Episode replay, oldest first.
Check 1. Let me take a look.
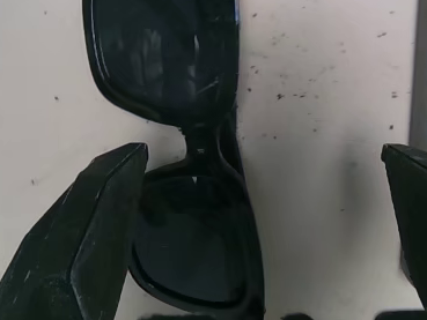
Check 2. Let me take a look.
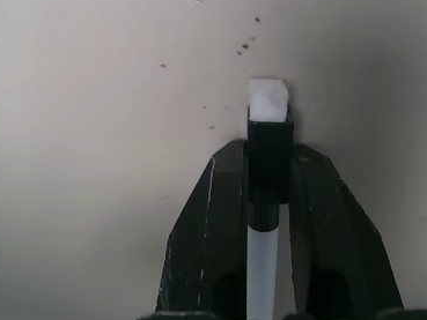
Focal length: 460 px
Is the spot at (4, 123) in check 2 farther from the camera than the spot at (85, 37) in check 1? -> No.
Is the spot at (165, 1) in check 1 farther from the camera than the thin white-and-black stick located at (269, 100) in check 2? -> Yes.
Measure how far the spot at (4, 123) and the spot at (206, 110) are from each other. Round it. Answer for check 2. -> Around 2 inches.
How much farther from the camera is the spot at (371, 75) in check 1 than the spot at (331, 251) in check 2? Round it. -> 3 inches.
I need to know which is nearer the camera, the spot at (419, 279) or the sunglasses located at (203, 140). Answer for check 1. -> The spot at (419, 279).
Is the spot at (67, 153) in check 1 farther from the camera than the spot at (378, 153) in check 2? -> Yes.
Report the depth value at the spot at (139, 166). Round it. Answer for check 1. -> Around 5 inches.
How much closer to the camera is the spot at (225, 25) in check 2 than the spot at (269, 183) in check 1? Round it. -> 3 inches.
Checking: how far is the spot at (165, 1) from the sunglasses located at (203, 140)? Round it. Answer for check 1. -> Around 2 inches.
